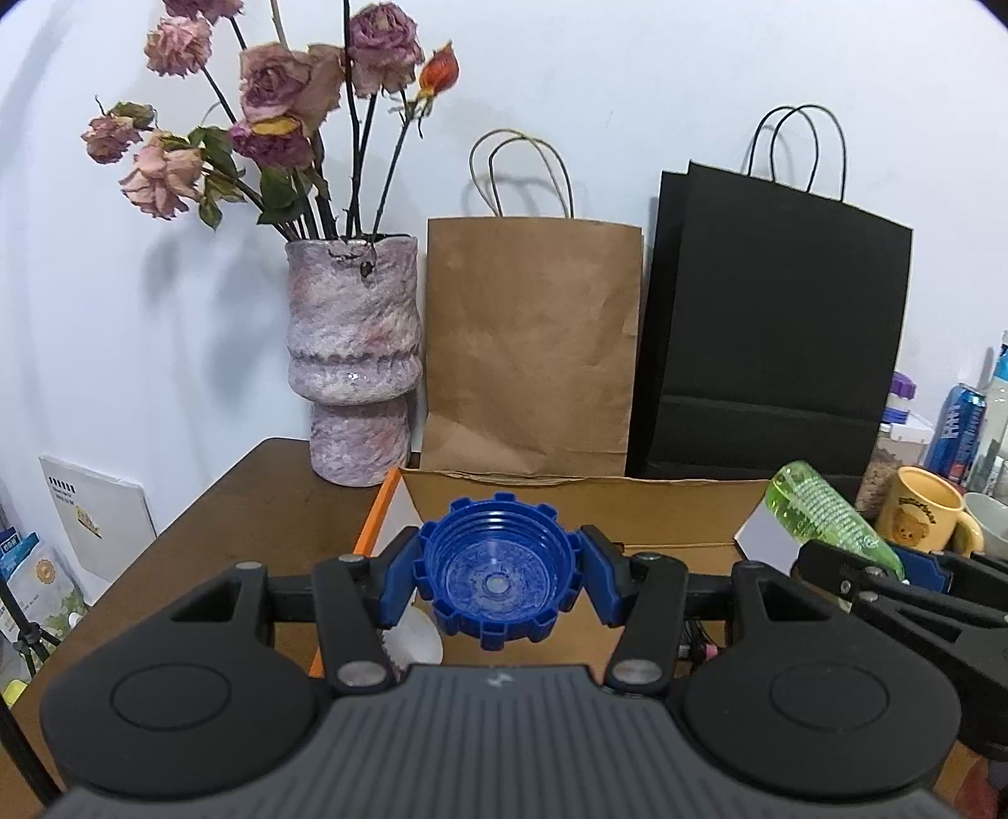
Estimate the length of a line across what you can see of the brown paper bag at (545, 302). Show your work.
Actual size: about 20.3 cm
Edge pixels: (426, 299), (637, 306)
Size in pixels = sqrt((637 - 426)^2 + (306 - 299)^2) = 211 px
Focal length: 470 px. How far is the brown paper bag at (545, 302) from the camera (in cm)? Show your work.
Distance from the camera = focal length * actual size / size in pixels = 470 * 20.3 / 211 = 45.2 cm
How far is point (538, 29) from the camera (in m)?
0.36
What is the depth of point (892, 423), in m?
0.36
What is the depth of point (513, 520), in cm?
15.1
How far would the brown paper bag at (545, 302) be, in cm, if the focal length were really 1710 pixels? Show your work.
Distance from the camera = focal length * actual size / size in pixels = 1710 * 20.3 / 211 = 164.5 cm
